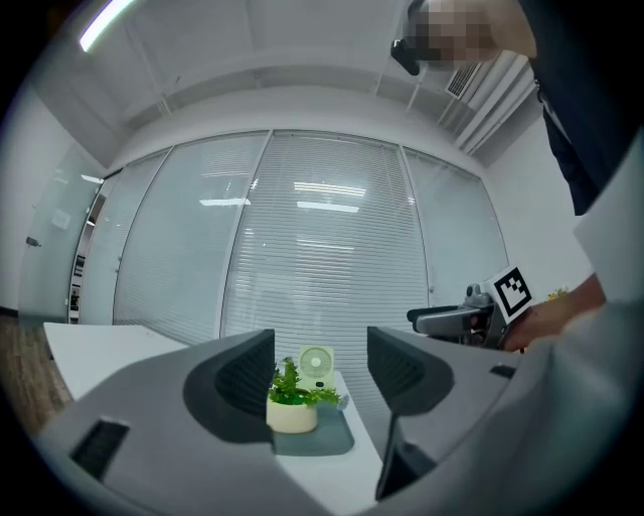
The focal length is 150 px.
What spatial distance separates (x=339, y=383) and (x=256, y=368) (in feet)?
1.707

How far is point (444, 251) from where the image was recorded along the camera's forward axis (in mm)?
648

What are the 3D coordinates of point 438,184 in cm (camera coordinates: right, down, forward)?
(75.7, -47.8, 77.4)

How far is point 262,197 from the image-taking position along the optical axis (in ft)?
2.467

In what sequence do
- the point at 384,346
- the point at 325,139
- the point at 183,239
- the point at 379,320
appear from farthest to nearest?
the point at 325,139
the point at 183,239
the point at 379,320
the point at 384,346

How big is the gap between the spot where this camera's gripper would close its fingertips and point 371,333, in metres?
0.033

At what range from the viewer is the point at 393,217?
70.6 cm

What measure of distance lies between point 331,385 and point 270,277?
1.568ft

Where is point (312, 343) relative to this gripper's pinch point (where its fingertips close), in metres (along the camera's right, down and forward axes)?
(-0.042, 0.290, 0.459)

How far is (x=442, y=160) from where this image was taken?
85.1 centimetres

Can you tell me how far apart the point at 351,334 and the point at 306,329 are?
0.609 feet

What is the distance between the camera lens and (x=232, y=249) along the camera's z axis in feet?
2.254

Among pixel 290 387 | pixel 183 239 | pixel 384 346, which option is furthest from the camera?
pixel 183 239

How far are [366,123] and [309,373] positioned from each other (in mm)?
1558

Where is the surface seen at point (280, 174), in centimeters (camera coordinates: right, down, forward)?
(-23.3, -48.5, 79.0)

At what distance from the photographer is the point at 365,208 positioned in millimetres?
722

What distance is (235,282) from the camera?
64.9 cm

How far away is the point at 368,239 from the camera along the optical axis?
67.6cm

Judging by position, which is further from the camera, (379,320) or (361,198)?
(361,198)

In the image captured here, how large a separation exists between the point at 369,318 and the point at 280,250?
49.0cm

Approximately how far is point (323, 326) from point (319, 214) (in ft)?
1.671

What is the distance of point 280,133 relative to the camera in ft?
2.917

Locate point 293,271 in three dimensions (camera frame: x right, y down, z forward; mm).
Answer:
(-119, 55, 646)

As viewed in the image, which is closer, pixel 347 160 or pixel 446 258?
pixel 446 258

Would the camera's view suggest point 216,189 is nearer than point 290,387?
No

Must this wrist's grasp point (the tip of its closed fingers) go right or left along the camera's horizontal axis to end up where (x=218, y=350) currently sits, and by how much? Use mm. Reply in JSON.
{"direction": "left", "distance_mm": 50}

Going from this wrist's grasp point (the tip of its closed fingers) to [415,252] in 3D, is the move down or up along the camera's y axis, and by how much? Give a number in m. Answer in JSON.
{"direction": "up", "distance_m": 0.084}
